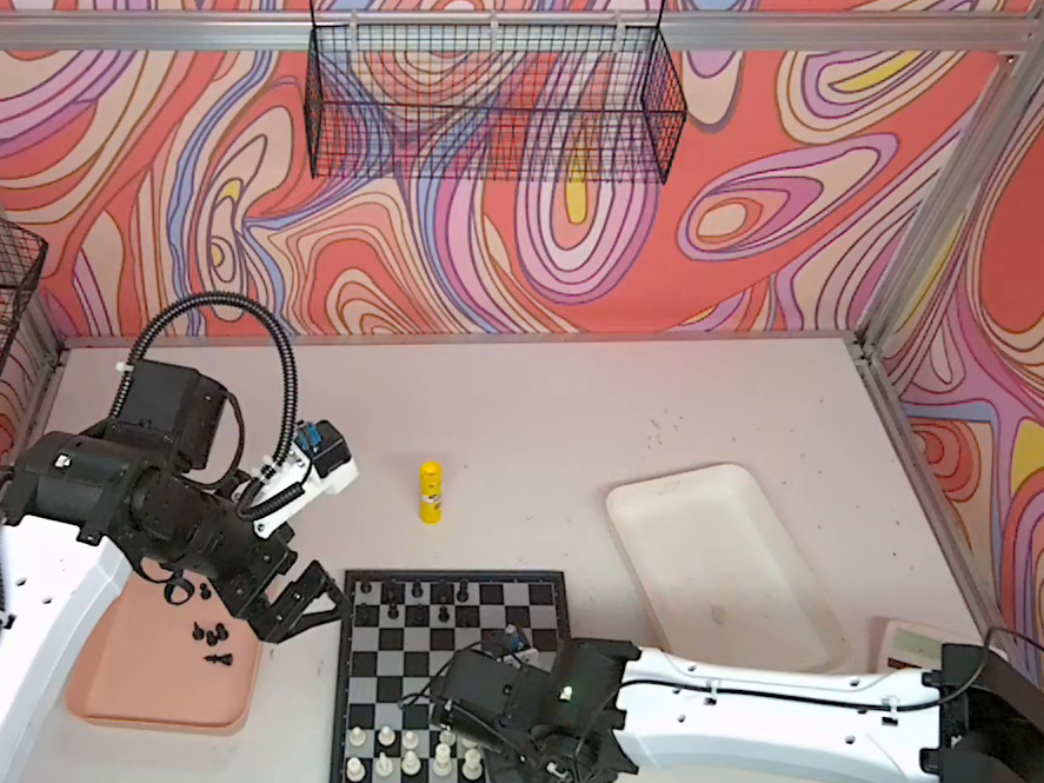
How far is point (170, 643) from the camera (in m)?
0.935
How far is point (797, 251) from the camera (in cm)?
118.3
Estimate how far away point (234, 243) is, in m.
1.151
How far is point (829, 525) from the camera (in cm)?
104.4
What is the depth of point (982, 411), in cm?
104.1
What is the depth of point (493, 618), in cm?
94.8
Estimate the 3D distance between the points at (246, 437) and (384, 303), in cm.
64.7
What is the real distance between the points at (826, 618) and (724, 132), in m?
0.579
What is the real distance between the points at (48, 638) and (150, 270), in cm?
82.3
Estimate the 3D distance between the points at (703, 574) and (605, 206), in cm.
48.5
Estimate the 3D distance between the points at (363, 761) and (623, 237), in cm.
74.1
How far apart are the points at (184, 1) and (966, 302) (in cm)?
99.1
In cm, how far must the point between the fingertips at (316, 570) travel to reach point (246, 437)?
15.7
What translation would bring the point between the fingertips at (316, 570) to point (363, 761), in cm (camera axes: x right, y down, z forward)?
3.2, 20.1, 10.5
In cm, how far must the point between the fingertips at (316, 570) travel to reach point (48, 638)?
29.6
